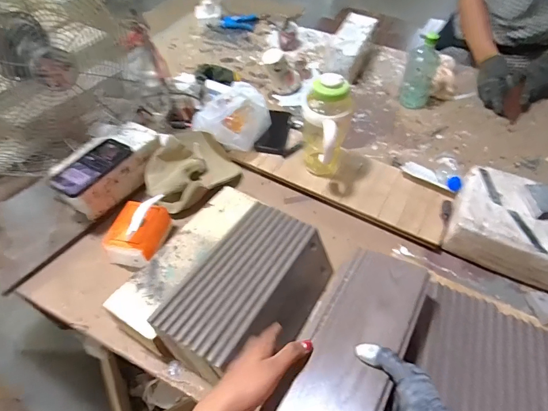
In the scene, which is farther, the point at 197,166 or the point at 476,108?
the point at 476,108

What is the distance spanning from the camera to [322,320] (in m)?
0.489

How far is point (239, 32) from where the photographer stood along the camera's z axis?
1.381 m

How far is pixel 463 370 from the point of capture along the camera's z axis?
0.505m

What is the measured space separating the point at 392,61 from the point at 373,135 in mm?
451

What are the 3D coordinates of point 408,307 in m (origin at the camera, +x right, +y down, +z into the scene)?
(0.186, 0.141, 0.488)

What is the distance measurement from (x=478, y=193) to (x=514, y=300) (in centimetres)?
22.6

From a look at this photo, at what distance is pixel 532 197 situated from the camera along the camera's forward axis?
2.367 feet

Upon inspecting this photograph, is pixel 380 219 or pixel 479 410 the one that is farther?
pixel 380 219

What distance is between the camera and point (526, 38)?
1.103 metres

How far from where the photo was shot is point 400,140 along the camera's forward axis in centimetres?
103.6

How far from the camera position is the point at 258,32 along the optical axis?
136.7 cm

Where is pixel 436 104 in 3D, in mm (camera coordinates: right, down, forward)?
(532, -332, 1160)

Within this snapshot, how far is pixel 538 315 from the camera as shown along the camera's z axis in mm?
672

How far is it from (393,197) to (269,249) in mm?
354

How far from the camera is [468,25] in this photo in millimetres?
1171

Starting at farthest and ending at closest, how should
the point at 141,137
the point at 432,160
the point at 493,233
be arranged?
the point at 432,160
the point at 141,137
the point at 493,233

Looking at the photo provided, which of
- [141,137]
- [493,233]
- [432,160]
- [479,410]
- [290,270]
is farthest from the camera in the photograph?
[432,160]

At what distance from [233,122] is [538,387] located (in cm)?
75.6

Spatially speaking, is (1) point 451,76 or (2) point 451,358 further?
(1) point 451,76

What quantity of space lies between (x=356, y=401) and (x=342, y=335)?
81 millimetres

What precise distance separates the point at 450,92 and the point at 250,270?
892mm

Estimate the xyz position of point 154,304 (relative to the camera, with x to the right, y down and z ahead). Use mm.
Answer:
(-195, 162, 577)
